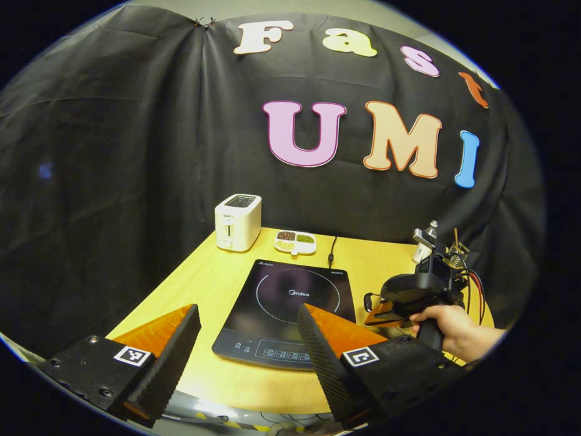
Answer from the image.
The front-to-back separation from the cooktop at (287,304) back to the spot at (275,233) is 39.5 cm.
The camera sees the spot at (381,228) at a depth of 79.3 cm.
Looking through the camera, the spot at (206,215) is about 85.9 cm away.
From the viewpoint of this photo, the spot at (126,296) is 49.1 cm away.
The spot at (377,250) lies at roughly 73.0 cm from the camera.
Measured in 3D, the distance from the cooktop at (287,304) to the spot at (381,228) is 58.1 cm.
